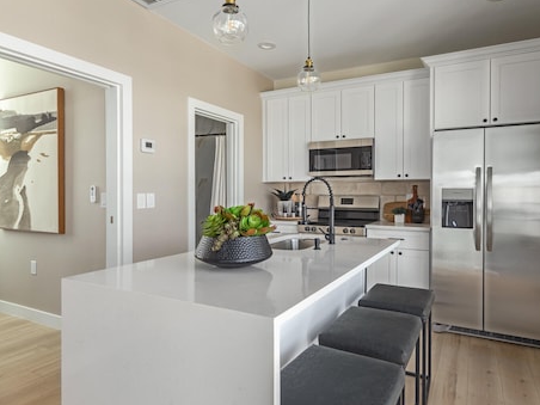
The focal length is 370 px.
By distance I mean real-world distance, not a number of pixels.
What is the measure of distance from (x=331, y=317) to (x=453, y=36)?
288 centimetres

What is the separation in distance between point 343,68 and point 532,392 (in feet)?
11.6

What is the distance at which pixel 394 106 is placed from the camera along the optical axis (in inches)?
150

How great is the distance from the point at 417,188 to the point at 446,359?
187 cm

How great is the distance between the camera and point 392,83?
150 inches

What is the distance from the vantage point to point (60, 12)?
2.37m

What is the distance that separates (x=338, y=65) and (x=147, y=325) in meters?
3.77

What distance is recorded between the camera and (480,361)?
105 inches

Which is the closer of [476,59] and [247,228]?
[247,228]

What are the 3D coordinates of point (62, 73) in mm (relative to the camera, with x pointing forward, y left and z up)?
(2469, 1367, 856)

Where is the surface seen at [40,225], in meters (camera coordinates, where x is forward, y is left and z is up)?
(3.47, 2.10, -0.20)

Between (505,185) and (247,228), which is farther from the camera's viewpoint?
(505,185)

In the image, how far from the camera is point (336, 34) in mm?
3340

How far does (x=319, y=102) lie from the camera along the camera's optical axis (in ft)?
13.9

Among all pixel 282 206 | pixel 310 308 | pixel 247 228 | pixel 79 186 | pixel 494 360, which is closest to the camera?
pixel 247 228

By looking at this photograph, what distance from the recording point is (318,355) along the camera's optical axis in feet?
4.48

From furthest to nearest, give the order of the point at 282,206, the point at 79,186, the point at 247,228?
the point at 282,206
the point at 79,186
the point at 247,228

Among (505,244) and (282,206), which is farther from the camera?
(282,206)

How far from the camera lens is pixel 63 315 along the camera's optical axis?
1.44 metres

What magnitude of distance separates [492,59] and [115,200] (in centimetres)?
332

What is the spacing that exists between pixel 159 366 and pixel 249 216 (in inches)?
25.2

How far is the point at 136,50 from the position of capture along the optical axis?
2902mm

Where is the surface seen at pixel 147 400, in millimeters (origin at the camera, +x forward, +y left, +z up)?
(1239, 399, -648)
